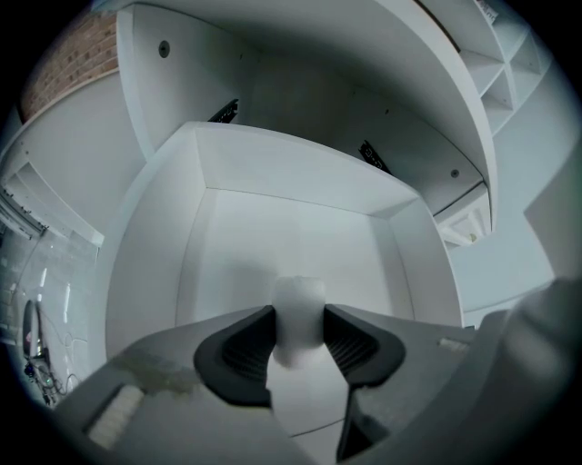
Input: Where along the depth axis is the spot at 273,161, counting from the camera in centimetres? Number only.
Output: 12.7
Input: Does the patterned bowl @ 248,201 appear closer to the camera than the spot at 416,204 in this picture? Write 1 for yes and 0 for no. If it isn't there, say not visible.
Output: not visible
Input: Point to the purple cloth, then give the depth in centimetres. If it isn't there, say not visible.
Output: not visible
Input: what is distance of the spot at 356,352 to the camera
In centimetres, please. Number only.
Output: 6.1
